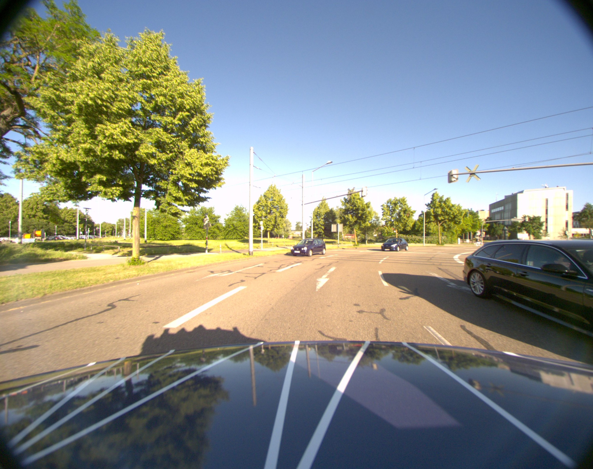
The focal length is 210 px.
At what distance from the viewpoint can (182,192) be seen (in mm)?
11389

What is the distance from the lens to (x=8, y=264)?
406 inches

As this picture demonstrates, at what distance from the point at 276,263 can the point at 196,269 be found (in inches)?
177

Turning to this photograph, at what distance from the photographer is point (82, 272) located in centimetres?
929

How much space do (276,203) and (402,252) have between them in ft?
60.1

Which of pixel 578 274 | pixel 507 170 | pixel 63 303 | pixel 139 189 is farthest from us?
pixel 507 170

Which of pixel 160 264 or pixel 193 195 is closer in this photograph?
pixel 193 195

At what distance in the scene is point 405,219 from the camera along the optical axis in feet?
116

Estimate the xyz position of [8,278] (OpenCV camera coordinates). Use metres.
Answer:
(-11.35, 1.62, 8.16)

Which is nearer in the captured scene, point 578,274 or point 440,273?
point 578,274

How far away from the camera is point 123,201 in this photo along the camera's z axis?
445 inches

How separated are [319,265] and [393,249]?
46.5 feet

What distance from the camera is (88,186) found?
9257 millimetres

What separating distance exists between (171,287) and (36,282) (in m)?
4.81

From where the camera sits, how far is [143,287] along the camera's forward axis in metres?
7.21

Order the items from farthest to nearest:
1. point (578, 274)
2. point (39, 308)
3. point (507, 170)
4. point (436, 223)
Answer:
point (436, 223)
point (507, 170)
point (39, 308)
point (578, 274)

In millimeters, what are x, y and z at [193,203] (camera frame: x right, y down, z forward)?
(-6215, -2004, 12465)

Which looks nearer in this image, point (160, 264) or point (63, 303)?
point (63, 303)

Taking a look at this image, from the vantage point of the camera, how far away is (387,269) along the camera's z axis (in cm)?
1023

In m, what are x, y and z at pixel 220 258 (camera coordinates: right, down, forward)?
(-5.46, 1.55, 14.83)

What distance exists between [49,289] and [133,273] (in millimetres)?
2567

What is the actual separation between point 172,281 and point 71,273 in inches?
200

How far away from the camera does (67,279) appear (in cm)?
787
